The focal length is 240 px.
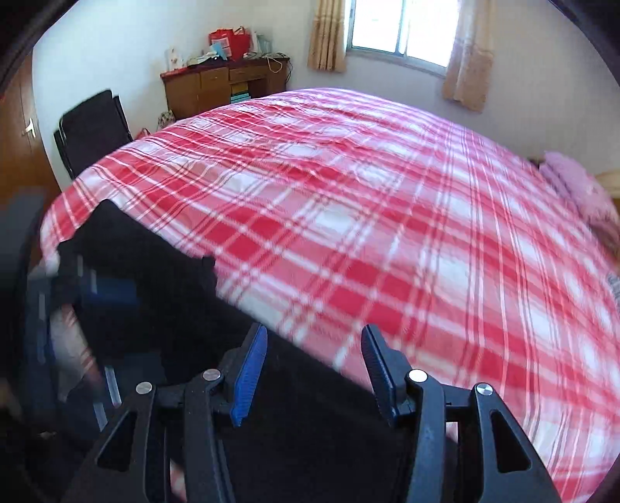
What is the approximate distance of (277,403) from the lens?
150 mm

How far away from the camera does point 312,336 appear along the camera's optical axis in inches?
7.54

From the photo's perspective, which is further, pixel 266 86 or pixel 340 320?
pixel 266 86

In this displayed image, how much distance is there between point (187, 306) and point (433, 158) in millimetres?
572

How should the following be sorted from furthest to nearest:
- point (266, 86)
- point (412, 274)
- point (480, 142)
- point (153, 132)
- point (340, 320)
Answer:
point (266, 86) > point (153, 132) > point (480, 142) > point (412, 274) > point (340, 320)

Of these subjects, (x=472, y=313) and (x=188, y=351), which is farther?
(x=472, y=313)

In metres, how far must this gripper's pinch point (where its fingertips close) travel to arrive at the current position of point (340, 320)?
0.08

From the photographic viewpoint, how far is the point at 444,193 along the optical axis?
363mm

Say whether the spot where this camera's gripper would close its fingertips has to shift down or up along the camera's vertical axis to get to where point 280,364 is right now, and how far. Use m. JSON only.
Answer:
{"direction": "down", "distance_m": 0.037}

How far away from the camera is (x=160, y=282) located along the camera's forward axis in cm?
20.1

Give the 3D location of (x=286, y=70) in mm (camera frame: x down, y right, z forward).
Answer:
(-2016, -254, 1822)

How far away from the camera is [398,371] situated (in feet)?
0.27

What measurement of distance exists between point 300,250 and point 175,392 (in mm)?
201

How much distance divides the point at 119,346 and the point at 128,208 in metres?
0.23

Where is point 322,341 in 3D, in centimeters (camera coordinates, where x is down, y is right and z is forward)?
(6.1, 0.9, 18.9)

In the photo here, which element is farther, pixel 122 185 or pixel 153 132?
pixel 153 132

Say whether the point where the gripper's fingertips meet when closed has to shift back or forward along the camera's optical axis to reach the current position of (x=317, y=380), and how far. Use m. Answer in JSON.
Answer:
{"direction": "forward", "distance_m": 0.034}

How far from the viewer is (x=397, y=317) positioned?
20.5cm

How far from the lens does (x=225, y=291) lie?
0.706 ft

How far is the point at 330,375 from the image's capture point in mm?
166

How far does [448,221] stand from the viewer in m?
0.31

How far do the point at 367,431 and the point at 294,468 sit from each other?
2.32 inches

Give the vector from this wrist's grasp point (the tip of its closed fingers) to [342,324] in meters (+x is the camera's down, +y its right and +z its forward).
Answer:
(0.013, 0.026, 0.071)

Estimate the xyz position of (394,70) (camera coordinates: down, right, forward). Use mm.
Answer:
(-1721, 733, 1454)

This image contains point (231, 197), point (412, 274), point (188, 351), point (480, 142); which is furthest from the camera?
point (480, 142)

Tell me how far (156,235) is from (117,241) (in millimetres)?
59

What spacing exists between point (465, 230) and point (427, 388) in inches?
12.31
